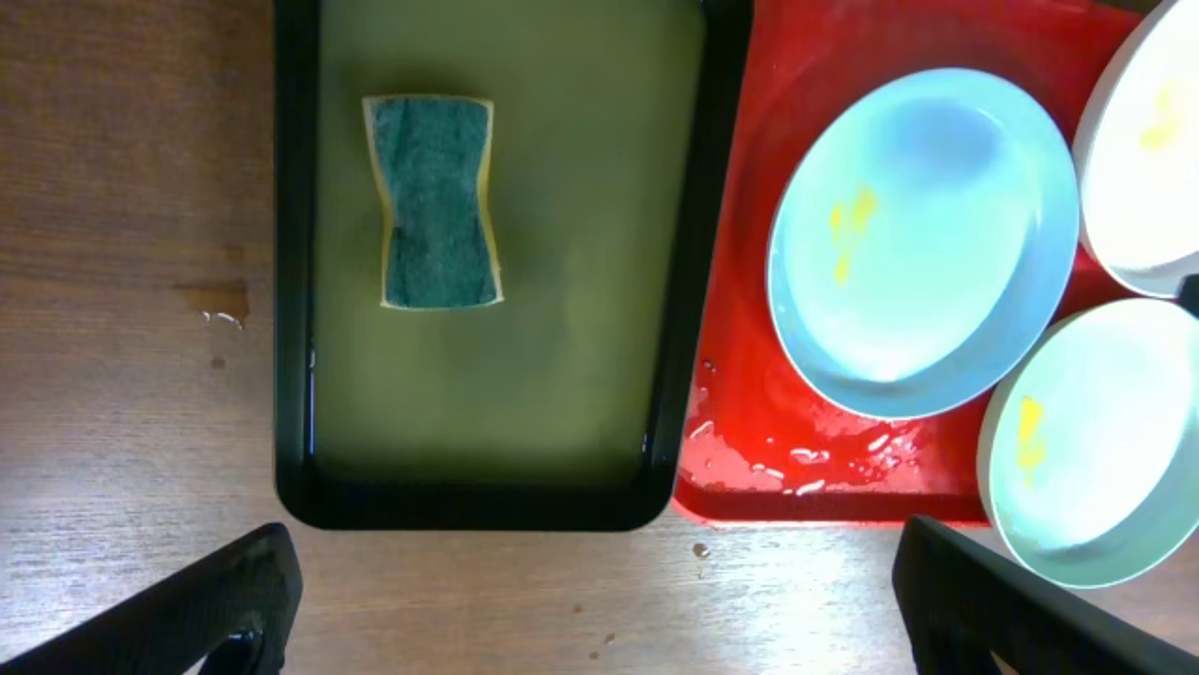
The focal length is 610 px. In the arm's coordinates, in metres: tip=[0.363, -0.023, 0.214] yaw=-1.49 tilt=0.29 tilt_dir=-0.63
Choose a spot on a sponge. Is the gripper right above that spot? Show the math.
Sponge: pixel (426, 130)
Going straight down, the gripper lands at: (516, 304)
Gap right in the image ≈ -0.038 m
Gap up in the image ≈ 0.080 m
Image right, in the arm's axes = (cos(yaw), sin(yaw)) = (cos(-1.49), sin(-1.49)) = (0.081, -0.997)
Image up, in the arm's axes = (-sin(yaw), cos(yaw)) = (0.997, 0.081)
Move = gap right × image right + gap up × image up = -0.038 × (0.081, -0.997) + 0.080 × (0.997, 0.081) = (0.077, 0.044) m
New position = tip + move = (0.363, -0.023) + (0.077, 0.044) = (0.440, 0.021) m
Length of the move = √(0.077² + 0.044²) = 0.089 m
Lined up (within 0.02 m)? 0.089 ≥ 0.02, so no
